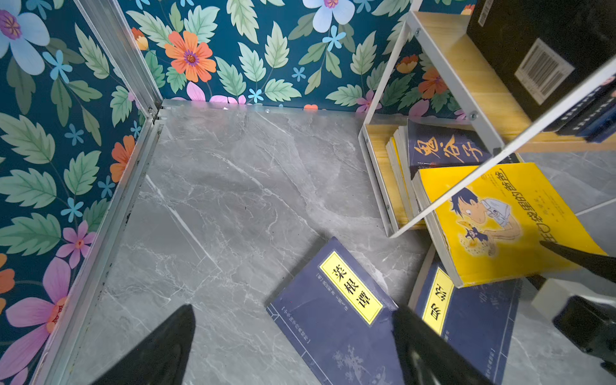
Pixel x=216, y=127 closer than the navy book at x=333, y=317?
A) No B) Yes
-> A)
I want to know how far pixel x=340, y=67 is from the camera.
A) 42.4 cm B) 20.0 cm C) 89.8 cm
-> A)
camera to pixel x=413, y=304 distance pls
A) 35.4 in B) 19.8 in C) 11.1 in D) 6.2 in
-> C)
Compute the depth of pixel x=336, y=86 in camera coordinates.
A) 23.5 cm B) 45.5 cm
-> B)
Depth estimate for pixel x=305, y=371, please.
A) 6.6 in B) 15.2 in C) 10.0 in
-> C)
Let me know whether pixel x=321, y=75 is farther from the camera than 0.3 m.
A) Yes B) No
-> A)
